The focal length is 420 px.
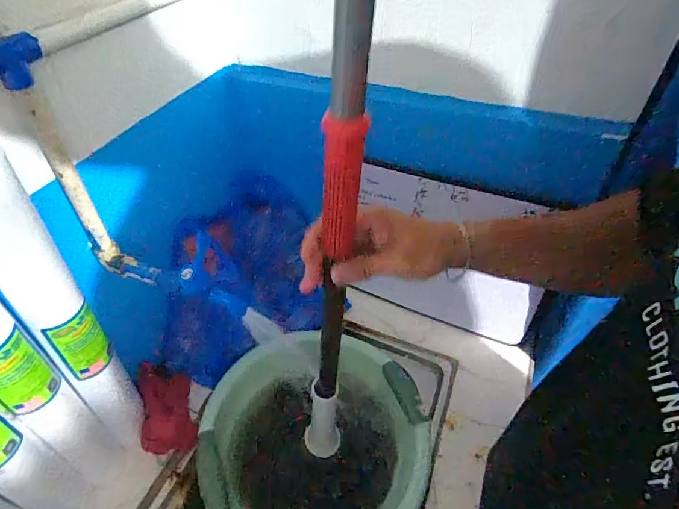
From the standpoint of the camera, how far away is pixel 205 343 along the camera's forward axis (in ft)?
2.34

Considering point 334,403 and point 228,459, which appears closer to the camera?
point 228,459

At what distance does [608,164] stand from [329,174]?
1.300 feet

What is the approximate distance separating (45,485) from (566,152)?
30.87 inches

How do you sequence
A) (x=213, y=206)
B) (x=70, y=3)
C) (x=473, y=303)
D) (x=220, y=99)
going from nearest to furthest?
(x=70, y=3) → (x=220, y=99) → (x=213, y=206) → (x=473, y=303)

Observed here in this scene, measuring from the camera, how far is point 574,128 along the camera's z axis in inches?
21.33

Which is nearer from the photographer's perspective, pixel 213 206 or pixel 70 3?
pixel 70 3

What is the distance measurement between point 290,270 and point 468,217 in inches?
13.26

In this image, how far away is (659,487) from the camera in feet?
0.83

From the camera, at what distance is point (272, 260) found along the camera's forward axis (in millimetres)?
781

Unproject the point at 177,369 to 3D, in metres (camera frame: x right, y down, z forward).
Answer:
(-0.278, 0.196, 0.704)

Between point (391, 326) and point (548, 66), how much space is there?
49.6cm

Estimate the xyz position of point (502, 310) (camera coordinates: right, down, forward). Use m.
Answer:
(0.294, 0.101, 0.793)

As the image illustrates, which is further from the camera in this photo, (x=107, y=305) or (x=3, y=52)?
(x=107, y=305)

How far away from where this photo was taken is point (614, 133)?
1.720 ft

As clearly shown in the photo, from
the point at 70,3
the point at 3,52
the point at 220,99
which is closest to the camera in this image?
the point at 3,52

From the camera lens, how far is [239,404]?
68.8 centimetres

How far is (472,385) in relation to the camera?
73.0cm

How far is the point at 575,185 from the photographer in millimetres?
572

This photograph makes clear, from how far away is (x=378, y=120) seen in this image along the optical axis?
63.5 cm

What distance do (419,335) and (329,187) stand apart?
20.40 inches

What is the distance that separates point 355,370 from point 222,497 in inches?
11.12

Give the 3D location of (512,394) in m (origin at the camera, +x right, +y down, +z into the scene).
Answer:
(0.278, 0.227, 0.711)
